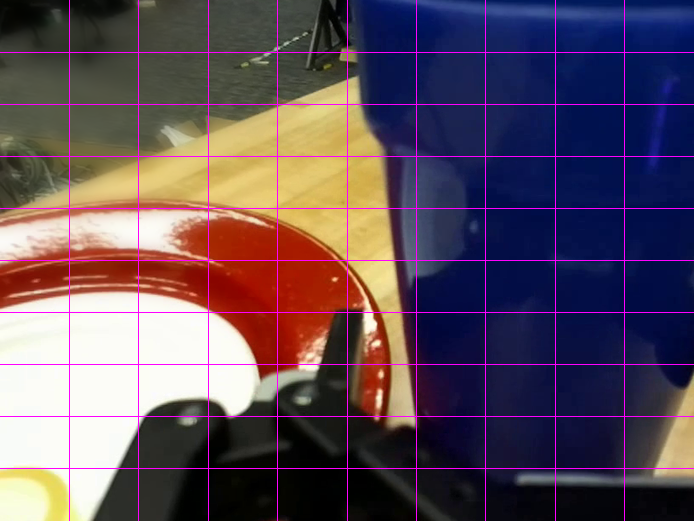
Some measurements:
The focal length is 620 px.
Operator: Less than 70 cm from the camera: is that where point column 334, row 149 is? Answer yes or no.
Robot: yes
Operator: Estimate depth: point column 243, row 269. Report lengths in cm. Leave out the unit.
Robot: 26.9
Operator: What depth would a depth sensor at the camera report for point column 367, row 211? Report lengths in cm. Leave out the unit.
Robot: 35.7
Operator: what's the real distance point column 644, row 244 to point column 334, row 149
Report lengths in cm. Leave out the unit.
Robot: 35.2
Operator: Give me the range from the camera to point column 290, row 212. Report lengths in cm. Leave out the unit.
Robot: 35.8
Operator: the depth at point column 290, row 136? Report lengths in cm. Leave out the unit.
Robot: 46.0
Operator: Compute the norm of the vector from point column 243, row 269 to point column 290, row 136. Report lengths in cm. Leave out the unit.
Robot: 21.2
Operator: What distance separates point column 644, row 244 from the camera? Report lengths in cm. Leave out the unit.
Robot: 9.6
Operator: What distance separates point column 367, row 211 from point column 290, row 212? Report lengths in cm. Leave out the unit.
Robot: 4.3
